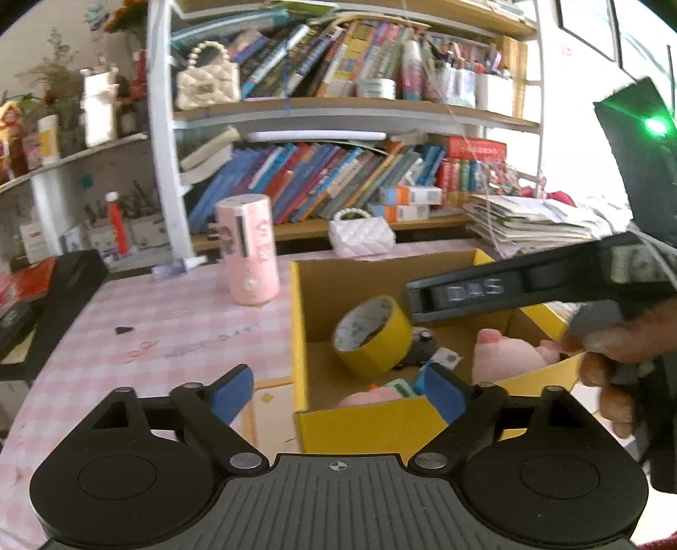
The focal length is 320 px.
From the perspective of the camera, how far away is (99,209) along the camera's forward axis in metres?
0.665

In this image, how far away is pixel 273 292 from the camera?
49.6 centimetres

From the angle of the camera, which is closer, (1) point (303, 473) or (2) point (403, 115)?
(1) point (303, 473)

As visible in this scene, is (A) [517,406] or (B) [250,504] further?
(A) [517,406]

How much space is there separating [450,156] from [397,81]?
248mm

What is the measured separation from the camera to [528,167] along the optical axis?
799mm

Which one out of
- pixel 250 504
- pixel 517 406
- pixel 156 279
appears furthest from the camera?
pixel 156 279

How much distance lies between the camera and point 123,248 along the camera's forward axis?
0.554 metres

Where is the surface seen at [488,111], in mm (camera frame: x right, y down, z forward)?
(346, -423, 595)

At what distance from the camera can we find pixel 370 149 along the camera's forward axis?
674 millimetres

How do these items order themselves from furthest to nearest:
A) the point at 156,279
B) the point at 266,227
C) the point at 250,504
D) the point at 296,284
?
the point at 156,279 > the point at 266,227 > the point at 296,284 > the point at 250,504

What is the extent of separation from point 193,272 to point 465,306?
58.5 cm

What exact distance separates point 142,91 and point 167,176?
0.831ft

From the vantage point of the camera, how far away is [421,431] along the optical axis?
19.1 cm

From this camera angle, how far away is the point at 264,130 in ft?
2.120

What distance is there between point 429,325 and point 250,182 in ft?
1.600

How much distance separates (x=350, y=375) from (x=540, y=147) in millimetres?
786

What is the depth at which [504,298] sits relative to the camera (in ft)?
0.369

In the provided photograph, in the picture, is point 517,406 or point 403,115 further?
point 403,115

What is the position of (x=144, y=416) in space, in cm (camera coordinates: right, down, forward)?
(-5.3, 3.4, 6.9)

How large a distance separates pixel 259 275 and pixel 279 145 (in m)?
0.343

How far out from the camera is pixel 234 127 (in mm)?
624

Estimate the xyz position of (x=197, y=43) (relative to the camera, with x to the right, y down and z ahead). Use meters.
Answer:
(-0.290, -0.504, 0.442)
